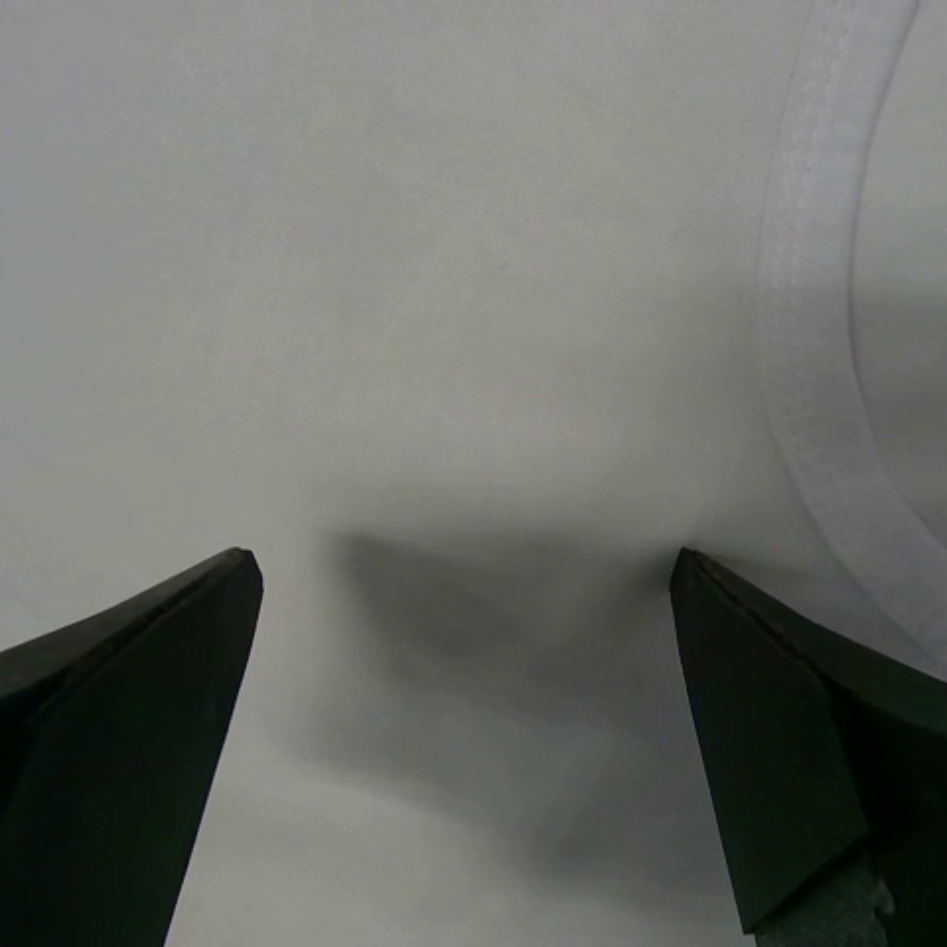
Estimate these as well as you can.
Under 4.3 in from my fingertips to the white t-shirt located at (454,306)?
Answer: yes
